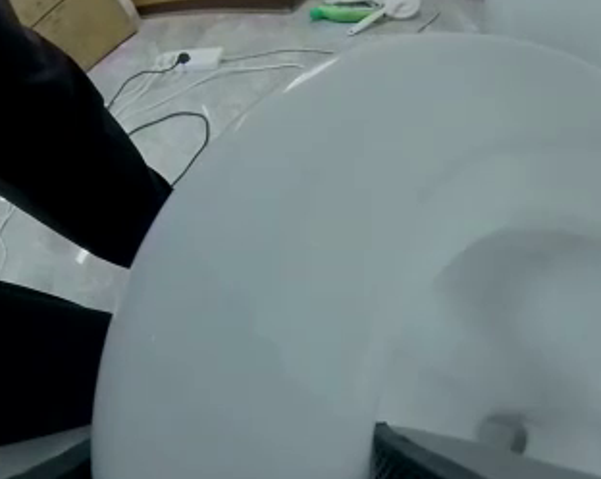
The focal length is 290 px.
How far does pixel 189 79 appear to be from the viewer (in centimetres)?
79.0

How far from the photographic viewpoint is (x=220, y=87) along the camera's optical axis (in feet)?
2.506

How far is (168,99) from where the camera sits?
76.8cm

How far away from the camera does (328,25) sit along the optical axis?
2.784 feet

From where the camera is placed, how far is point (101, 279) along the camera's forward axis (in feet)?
1.910

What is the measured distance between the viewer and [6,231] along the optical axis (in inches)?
25.82

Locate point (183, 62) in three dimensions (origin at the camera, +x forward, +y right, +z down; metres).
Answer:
(0.793, -0.335, -0.558)

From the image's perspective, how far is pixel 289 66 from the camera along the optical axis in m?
0.779

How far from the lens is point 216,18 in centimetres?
92.8

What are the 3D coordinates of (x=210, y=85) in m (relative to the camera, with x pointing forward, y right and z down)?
(0.771, -0.241, -0.449)

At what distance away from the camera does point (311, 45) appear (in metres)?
0.812
